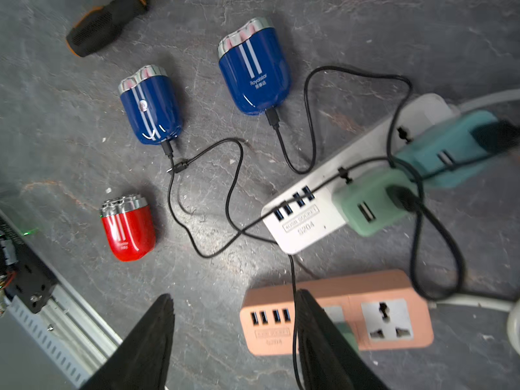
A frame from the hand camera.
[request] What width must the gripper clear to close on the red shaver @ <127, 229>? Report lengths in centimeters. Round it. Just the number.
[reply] 5
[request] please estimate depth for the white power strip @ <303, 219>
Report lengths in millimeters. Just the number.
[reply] 192
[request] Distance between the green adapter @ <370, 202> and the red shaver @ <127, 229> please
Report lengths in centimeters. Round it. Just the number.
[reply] 23
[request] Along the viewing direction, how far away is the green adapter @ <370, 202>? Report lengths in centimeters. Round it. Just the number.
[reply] 13
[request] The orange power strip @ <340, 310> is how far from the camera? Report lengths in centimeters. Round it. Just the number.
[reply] 19
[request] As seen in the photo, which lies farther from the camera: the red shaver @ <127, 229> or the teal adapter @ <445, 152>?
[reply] red shaver
